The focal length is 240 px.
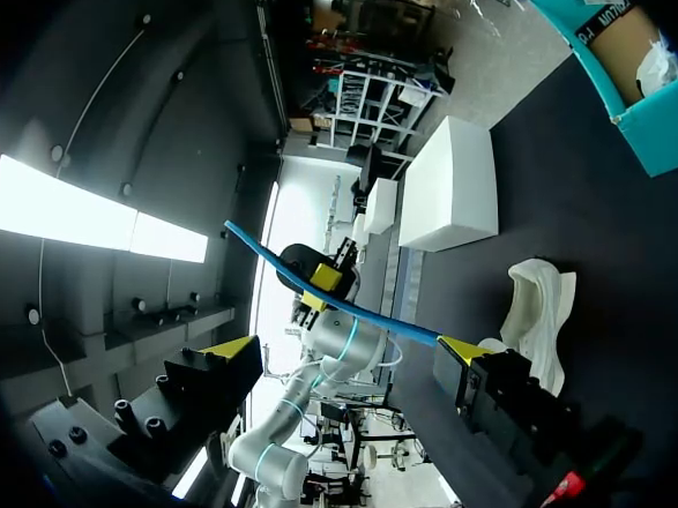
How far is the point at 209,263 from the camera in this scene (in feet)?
13.761

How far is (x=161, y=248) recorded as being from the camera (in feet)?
5.147

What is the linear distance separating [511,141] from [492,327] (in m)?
0.447

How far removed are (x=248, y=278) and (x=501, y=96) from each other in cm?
506.3

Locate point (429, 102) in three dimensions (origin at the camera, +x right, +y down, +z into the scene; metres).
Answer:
(1.408, -2.420, 3.121)

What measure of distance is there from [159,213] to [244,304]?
279.3 cm

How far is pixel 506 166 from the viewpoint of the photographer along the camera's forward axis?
45.7 centimetres

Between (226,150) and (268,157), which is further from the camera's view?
(268,157)

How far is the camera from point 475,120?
5.898ft

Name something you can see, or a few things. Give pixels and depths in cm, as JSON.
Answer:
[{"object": "insole", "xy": [548, 328], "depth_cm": 23.8}]

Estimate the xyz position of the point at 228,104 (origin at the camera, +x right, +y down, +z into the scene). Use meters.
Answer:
(-1.981, -2.613, 3.358)

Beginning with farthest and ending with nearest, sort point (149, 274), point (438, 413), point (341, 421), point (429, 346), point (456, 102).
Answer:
point (149, 274) > point (456, 102) > point (341, 421) > point (429, 346) > point (438, 413)

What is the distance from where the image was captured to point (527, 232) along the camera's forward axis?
38.3 cm

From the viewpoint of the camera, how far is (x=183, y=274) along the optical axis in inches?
128.51

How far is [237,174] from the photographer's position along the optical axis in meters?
4.654

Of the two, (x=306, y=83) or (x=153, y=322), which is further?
(x=306, y=83)

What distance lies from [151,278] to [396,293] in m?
2.986

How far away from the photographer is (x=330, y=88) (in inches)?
115.30
